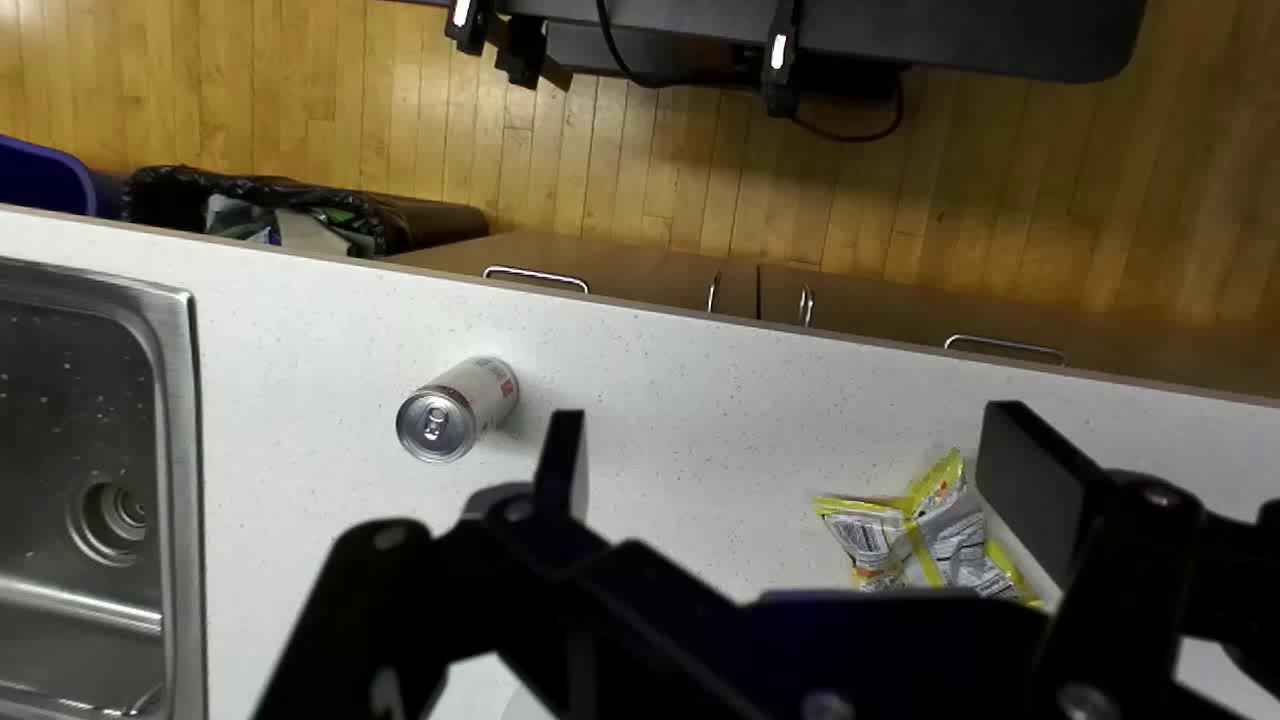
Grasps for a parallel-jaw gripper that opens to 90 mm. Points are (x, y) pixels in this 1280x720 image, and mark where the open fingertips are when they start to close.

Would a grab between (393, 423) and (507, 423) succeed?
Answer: Yes

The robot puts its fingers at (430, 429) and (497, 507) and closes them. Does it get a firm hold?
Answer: No

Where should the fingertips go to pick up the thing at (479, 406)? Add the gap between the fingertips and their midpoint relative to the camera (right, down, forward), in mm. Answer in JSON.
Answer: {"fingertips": [[417, 373], [484, 455]], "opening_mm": 76, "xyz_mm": [-141, 38, 532]}

